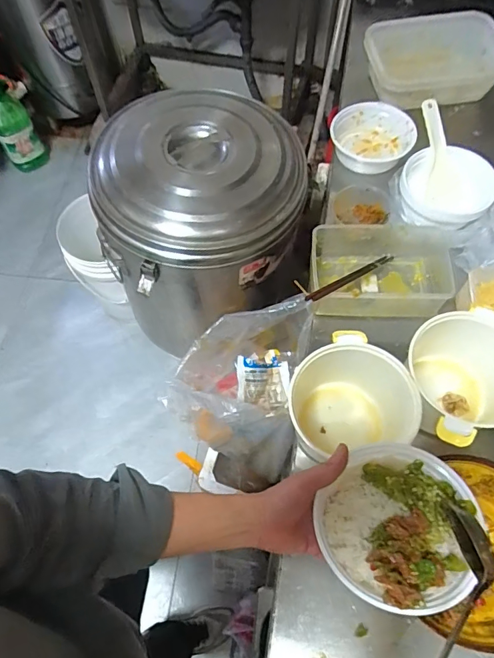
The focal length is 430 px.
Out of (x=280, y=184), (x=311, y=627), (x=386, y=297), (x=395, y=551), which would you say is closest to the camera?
(x=395, y=551)

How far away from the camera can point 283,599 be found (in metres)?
0.565

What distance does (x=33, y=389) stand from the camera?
153.1 centimetres

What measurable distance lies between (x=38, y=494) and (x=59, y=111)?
218.1cm

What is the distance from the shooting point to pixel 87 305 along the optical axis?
5.585 ft

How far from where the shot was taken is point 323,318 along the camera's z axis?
2.543 ft

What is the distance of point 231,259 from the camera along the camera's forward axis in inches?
31.97

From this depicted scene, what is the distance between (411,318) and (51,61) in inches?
76.88

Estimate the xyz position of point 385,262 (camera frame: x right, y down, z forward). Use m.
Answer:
(0.259, -0.121, 0.843)

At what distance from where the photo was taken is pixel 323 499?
456mm

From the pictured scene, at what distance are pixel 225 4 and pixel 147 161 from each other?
132.7 cm

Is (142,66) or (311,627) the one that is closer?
(311,627)

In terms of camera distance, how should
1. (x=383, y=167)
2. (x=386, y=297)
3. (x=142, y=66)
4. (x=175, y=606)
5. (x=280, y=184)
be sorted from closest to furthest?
(x=386, y=297), (x=280, y=184), (x=383, y=167), (x=175, y=606), (x=142, y=66)

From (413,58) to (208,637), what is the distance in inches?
60.83

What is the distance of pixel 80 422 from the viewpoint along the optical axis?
57.41 inches

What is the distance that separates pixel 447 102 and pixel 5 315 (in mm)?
1639

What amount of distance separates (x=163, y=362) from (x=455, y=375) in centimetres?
103.8

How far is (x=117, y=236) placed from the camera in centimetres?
82.9

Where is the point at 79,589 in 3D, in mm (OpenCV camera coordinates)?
(-158, 245, 375)

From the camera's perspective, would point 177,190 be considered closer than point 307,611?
No

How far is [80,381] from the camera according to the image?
1.520m

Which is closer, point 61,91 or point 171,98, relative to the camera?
point 171,98

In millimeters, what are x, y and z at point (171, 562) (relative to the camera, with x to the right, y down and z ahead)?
(-235, 722, 1252)
